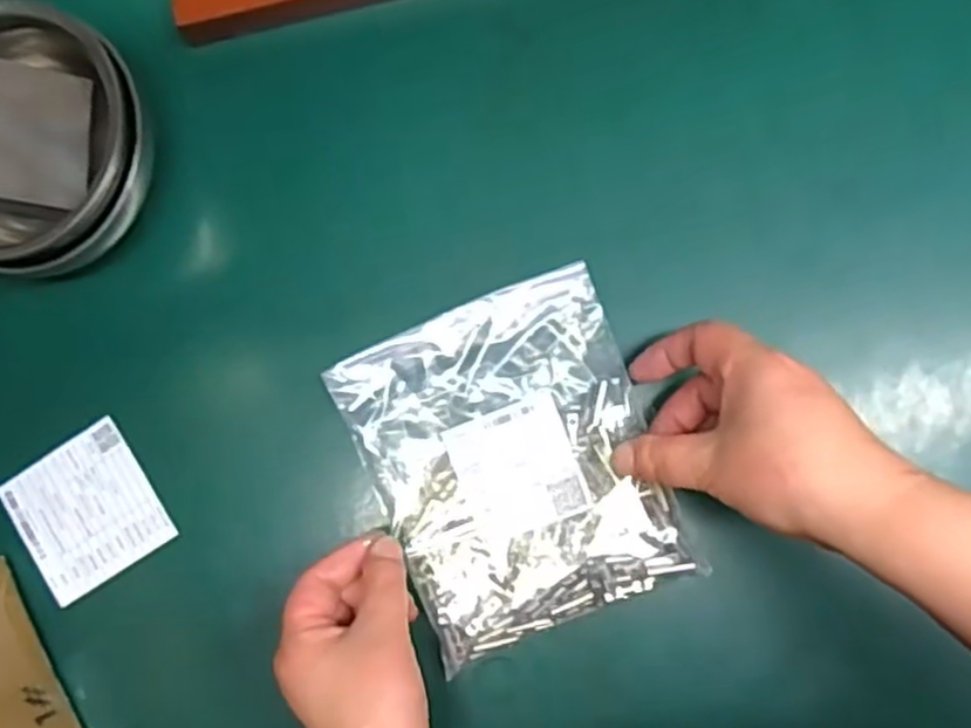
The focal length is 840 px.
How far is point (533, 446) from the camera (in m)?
0.426
